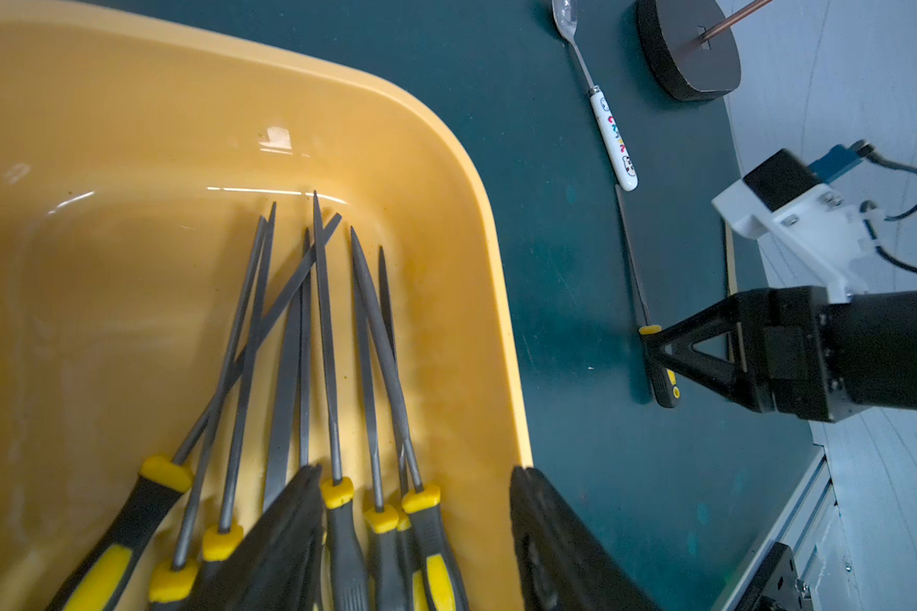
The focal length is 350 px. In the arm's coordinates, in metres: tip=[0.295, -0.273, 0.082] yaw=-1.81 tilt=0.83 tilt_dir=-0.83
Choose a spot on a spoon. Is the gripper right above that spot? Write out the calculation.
Spoon: pixel (613, 129)
Where the gripper would land: (340, 442)
Offset right in the picture ≈ 0.218 m
Offset up in the picture ≈ 0.211 m
Picture right, in the arm's axes = (cos(yaw), sin(yaw)) = (cos(-1.81), sin(-1.81)) = (-0.237, -0.972)
Picture up, in the arm's axes = (-sin(yaw), cos(yaw)) = (0.972, -0.237)
Move = offset right × picture right + offset up × picture up = 0.218 × (-0.237, -0.972) + 0.211 × (0.972, -0.237) = (0.153, -0.262) m
Target = tip + move = (0.295, -0.273) + (0.153, -0.262) = (0.448, -0.535) m
Distance to move = √(0.153² + (-0.262)²) = 0.303 m
Lined up (within 0.02 m)? 0.303 ≥ 0.02, so no
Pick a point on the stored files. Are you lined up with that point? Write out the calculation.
Stored files: pixel (325, 333)
Where the gripper would land: (340, 442)
Offset right in the picture ≈ -0.011 m
Offset up in the picture ≈ 0.044 m
Picture right, in the arm's axes = (cos(yaw), sin(yaw)) = (cos(-1.81), sin(-1.81)) = (-0.237, -0.972)
Picture up, in the arm's axes = (-sin(yaw), cos(yaw)) = (0.972, -0.237)
Move = offset right × picture right + offset up × picture up = -0.011 × (-0.237, -0.972) + 0.044 × (0.972, -0.237) = (0.045, 0.000) m
Target = tip + move = (0.295, -0.273) + (0.045, 0.000) = (0.340, -0.273) m
Distance to move = √(0.045² + 0.000²) = 0.045 m
Lined up (within 0.02 m)? 0.045 ≥ 0.02, so no
